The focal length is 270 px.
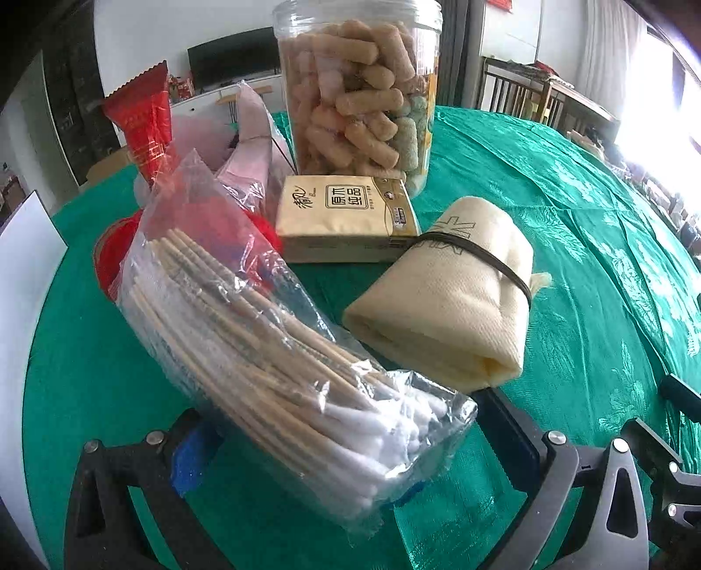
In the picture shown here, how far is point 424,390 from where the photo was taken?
7.4 cm

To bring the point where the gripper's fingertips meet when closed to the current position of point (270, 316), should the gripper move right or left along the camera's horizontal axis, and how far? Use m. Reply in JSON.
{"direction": "left", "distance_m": 0.024}

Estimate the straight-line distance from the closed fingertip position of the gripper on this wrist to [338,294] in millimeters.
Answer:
48

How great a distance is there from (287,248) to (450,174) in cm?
16.6

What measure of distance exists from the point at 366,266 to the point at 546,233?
15.9 cm

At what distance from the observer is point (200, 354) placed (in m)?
0.068

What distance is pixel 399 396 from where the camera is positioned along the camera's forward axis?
68 millimetres

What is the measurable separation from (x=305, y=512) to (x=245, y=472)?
2.9 centimetres

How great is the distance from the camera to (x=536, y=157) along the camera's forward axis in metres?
0.276

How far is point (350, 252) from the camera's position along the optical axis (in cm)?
16.2

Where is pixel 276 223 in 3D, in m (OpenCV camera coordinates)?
(-0.047, -0.046, 0.153)

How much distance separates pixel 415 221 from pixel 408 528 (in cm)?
16.0

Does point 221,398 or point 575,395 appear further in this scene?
point 575,395

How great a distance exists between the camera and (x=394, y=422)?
2.50 inches

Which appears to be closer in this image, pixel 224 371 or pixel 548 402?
pixel 224 371

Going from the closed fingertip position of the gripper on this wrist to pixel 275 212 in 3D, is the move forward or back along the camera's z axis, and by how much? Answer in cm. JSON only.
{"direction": "forward", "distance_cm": 3.2}

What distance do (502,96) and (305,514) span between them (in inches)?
98.16

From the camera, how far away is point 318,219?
0.504 ft

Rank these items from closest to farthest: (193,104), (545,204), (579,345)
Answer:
(579,345), (545,204), (193,104)

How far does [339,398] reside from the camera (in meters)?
0.064

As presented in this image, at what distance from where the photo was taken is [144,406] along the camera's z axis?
94mm

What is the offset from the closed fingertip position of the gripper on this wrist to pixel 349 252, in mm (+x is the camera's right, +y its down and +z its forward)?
(-3, -64, 31)

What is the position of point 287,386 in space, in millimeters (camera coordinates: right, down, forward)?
(-17, 22, 65)

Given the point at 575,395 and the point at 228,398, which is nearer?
the point at 228,398

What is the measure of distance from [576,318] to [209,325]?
0.201 metres

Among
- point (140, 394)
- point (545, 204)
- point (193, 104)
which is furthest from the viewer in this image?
point (193, 104)

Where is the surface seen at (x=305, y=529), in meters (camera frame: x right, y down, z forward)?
(-0.018, 0.084, 0.071)
